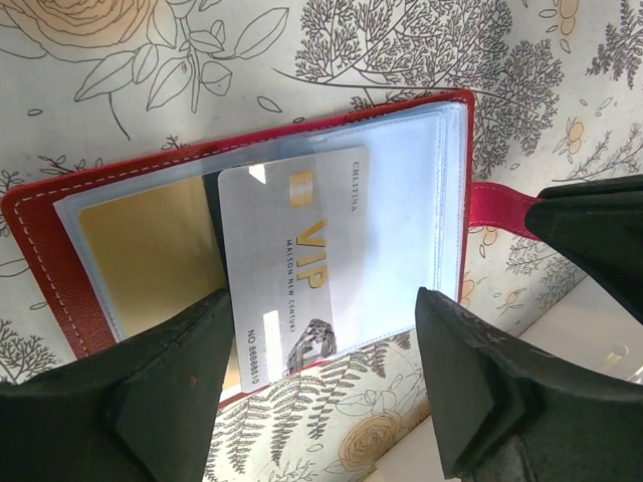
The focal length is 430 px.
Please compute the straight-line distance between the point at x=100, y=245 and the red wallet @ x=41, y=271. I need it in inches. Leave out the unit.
0.7
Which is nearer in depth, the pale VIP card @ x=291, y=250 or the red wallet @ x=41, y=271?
red wallet
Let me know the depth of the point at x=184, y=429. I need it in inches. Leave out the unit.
3.9
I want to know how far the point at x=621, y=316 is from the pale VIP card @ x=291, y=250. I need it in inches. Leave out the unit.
8.0
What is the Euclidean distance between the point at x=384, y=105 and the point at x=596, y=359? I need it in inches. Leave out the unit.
7.3
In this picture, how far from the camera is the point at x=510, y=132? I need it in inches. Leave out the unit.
7.4
